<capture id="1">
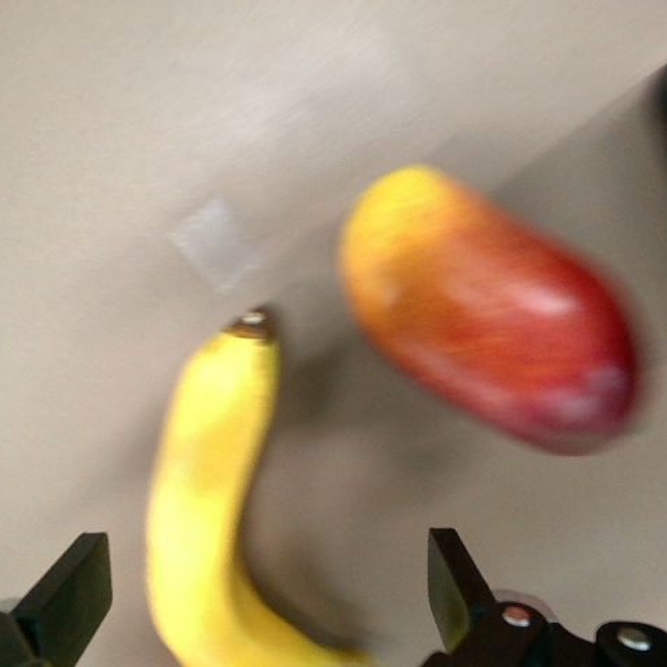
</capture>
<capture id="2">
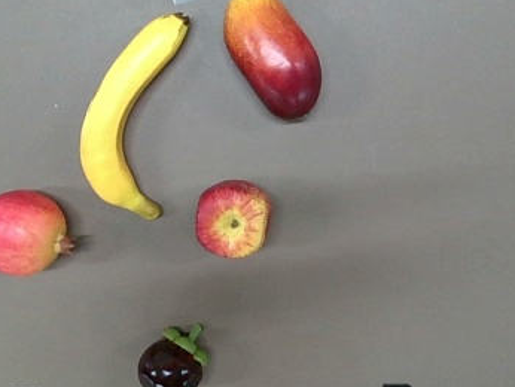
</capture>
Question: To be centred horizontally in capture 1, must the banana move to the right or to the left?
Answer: right

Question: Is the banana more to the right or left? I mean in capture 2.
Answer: left

